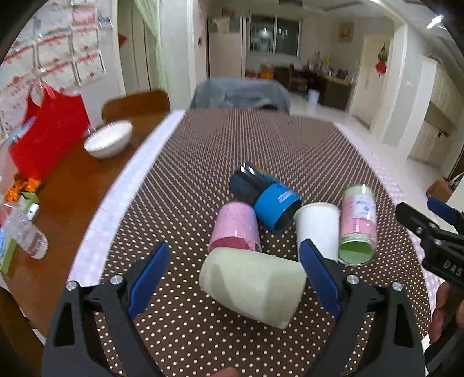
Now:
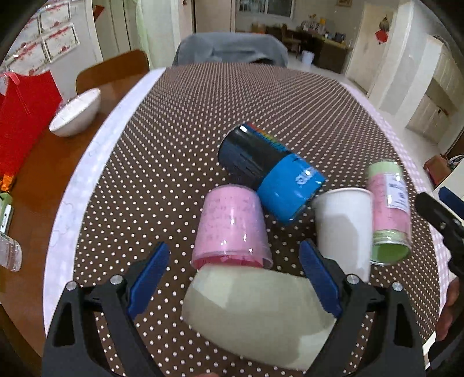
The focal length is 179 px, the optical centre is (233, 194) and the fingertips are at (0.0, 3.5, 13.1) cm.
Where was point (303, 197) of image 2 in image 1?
[282, 210]
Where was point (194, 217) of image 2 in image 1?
[209, 225]
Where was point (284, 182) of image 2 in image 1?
[270, 201]
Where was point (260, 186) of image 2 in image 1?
[255, 203]
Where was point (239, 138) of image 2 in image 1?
[243, 172]
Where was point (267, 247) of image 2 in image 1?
[258, 244]
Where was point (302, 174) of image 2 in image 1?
[282, 195]
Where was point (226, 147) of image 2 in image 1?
[234, 179]
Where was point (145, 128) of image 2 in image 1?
[171, 161]
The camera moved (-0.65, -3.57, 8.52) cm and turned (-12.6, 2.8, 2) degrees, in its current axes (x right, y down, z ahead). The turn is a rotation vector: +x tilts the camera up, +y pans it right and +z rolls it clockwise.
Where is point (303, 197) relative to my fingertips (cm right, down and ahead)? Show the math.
Same point in image 1: (282, 210)
Lens distortion: small
Corrected for the turn = (282, 210) rotated by (12.6, -2.8, -2) degrees = (273, 169)
Disparity in x = 273 - 303 = -30 px
Pixels from centre = 273 - 233 = 40 px
Depth = (focal length * move right - pixels from centre * move ahead) / disparity = (179 * (-0.65) - 40 * 8.52) / (-30) = (-116.35 - 340.8) / (-30) = -457.15 / (-30) = 15.2 cm
Right of the camera ~ 6.3 cm
Down from the camera ~ 0.3 cm
From the fingertips = (right, down, depth) - fingertips = (6.3, 0.3, 15.2) - (0.0, 3.5, 13.1) = (6.3, -3.2, 2.1) cm
Between the fingers? no
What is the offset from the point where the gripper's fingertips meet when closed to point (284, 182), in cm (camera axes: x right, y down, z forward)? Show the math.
Same point in image 1: (270, 201)
Lens distortion: small
Corrected for the turn = (270, 201) rotated by (12.6, -2.8, -2) degrees = (261, 160)
Disparity in x = 261 - 284 = -23 px
Pixels from centre = 261 - 233 = 28 px
Depth = (focal length * move right - pixels from centre * move ahead) / disparity = (179 * (-0.65) - 28 * 8.52) / (-23) = (-116.35 - 238.56) / (-23) = -354.91 / (-23) = 15.4 cm
Right of the camera = (x - centre x) * depth / focal length = (284 - 233) * 15.4 / 179 = 4.4 cm
Down from the camera = (y - centre y) * depth / focal length = (182 - 194) * 15.4 / 179 = -1.0 cm
From the fingertips = (right, down, depth) - fingertips = (4.4, -1.0, 15.4) - (0.0, 3.5, 13.1) = (4.4, -4.5, 2.3) cm
Between the fingers? no
